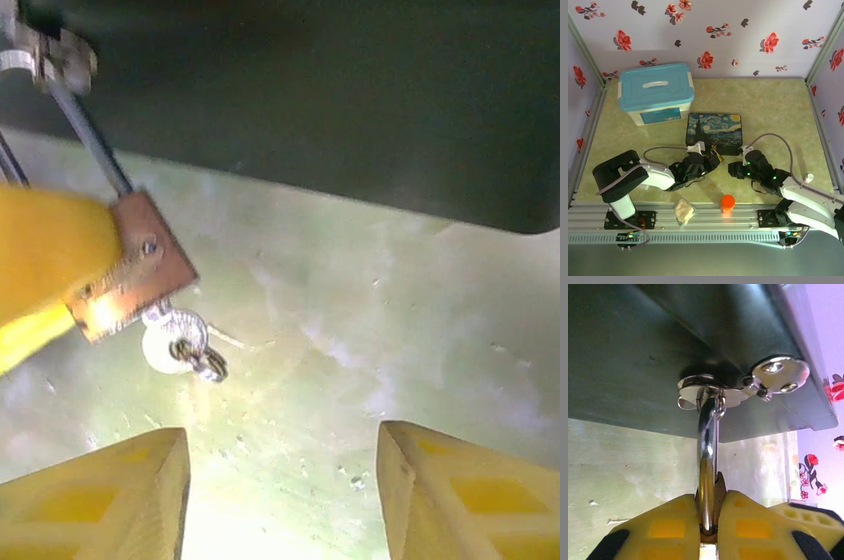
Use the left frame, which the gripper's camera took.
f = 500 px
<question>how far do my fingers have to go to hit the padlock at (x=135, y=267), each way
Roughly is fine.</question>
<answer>Using the gripper's own axes, the move from the fingertips to the padlock at (x=135, y=267) is 33 millimeters to the left, 22 millimeters up and 32 millimeters forward.</answer>
